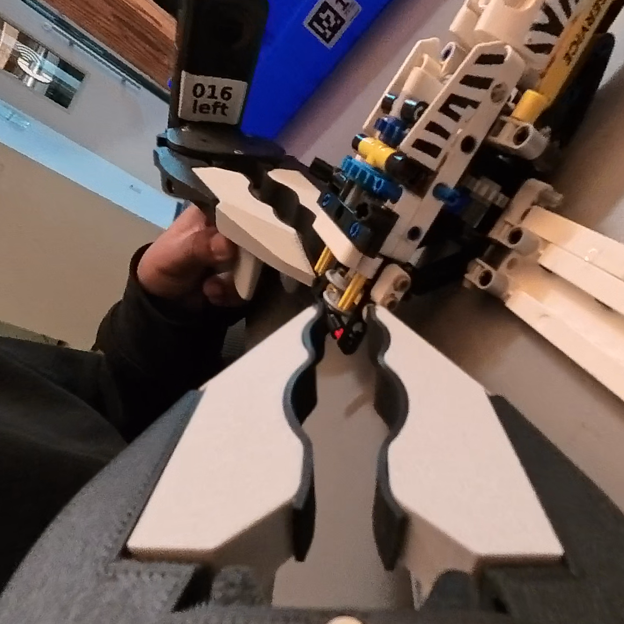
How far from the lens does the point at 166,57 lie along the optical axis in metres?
1.652

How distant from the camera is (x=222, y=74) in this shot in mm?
276

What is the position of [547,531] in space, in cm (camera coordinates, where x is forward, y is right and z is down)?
(6.1, 3.6, 3.4)

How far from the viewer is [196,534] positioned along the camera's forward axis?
0.065 m

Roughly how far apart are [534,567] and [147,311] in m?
0.301

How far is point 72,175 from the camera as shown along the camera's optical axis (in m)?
3.930

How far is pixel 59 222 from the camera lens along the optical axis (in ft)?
13.197

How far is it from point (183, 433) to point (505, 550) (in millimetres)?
60

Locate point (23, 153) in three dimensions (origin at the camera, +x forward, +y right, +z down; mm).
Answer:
(3754, -2238, -1211)

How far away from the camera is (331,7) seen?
36.2cm

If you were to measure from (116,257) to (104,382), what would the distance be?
424.6cm

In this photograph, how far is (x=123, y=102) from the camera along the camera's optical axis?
14.779 ft

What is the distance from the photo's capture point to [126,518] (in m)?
0.068

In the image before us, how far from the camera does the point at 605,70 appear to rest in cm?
14.5

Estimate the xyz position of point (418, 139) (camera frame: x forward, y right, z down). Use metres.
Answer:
(0.136, 0.034, -0.052)
